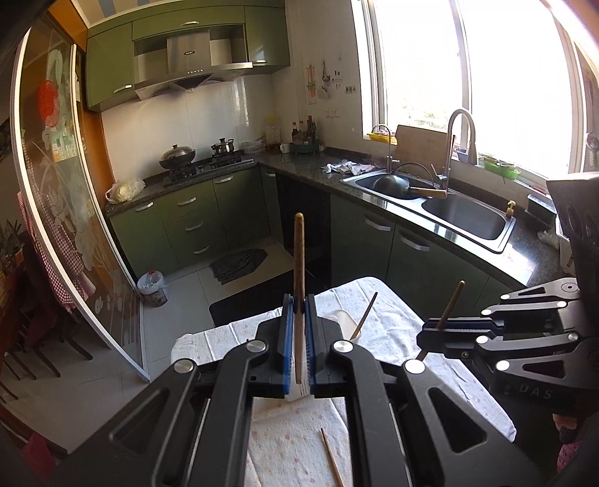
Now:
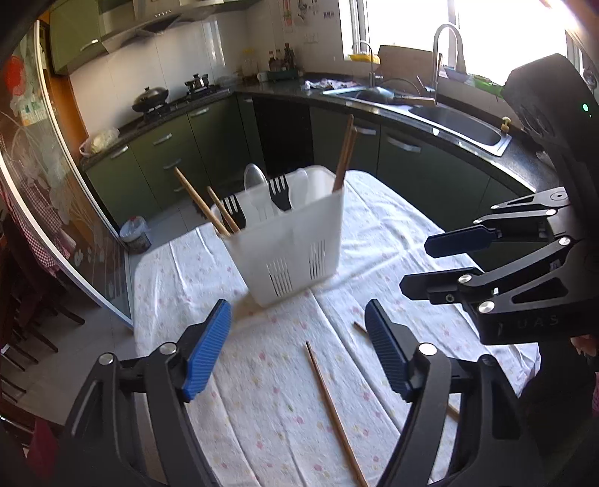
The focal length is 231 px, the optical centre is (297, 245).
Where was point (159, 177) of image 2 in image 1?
[180, 237]
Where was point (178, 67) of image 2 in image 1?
[205, 126]
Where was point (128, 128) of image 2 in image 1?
[154, 180]
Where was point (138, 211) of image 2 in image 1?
[157, 266]
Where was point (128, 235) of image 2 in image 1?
[145, 287]
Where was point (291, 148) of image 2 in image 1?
[309, 229]
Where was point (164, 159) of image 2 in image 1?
[187, 220]
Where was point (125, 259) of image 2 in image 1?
[140, 309]
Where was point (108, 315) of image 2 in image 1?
[118, 359]
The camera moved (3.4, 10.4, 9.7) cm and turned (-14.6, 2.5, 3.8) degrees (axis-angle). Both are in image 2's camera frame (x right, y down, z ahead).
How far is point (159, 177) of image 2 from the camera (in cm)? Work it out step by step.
Same point in image 1: (180, 237)
Lens distortion: too large to triangulate
Estimated depth ≈ 148.9 cm
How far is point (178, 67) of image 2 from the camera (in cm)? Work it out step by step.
Same point in image 1: (205, 126)
Lens distortion: too large to triangulate
Estimated depth ≈ 139.6 cm
